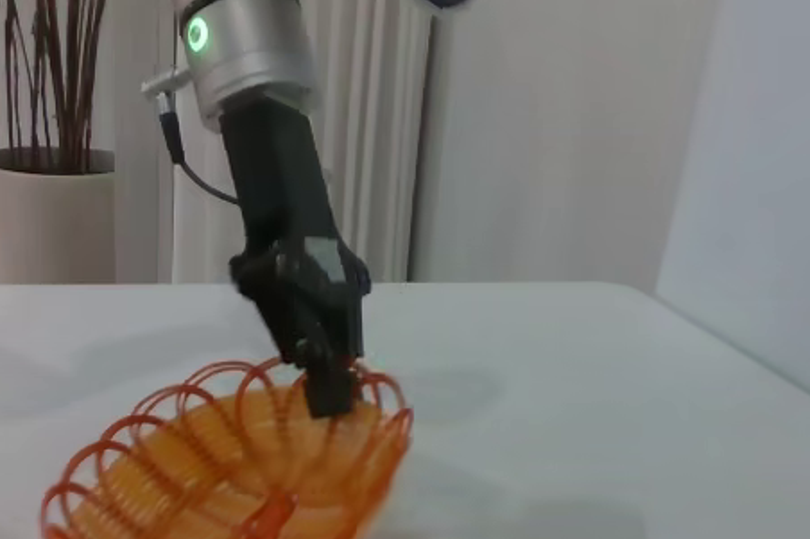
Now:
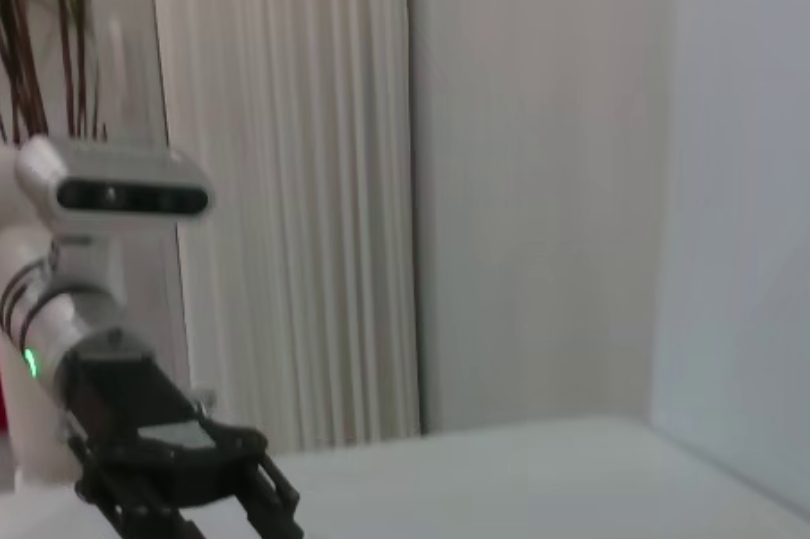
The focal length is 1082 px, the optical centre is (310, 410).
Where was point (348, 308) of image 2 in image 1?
[347, 170]
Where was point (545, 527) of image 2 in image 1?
[535, 378]
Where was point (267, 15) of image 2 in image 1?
out of view
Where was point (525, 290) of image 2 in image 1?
[538, 159]
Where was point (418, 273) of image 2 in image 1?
[424, 140]
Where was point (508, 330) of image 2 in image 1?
[513, 202]
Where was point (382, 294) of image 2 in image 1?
[384, 159]
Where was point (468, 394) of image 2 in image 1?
[461, 271]
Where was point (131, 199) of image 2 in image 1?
out of view
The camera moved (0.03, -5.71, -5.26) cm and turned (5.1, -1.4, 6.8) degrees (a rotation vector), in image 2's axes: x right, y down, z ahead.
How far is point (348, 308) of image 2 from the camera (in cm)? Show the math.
In image 1: (347, 170)
Lens distortion: small
With the camera's turn undone = (347, 170) rotated by (-5.1, 1.4, -6.8) degrees = (350, 265)
Parallax in y = 265 - 308 = -43 px
Pixels from centre = 265 - 410 = -145 px
Depth = (focal length × move down - pixels from centre × move ahead) / parallax = (1082 × (-5.71) - (-145) × (-5.26)) / (-43) = (-6178.22 - 762.7) / (-43) = -6940.92 / (-43) = 161.4 cm
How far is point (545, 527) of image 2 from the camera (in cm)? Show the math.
In image 1: (535, 378)
Lens distortion: small
With the camera's turn undone = (535, 378) rotated by (-5.1, 1.4, -6.8) degrees = (563, 446)
Parallax in y = 446 - 527 = -81 px
Pixels from centre = 446 - 410 = 36 px
Depth = (focal length × move down - pixels from centre × move ahead) / parallax = (1082 × (-5.71) - 36 × (-5.26)) / (-81) = (-6178.22 - (-189.36)) / (-81) = -5988.86 / (-81) = 73.9 cm
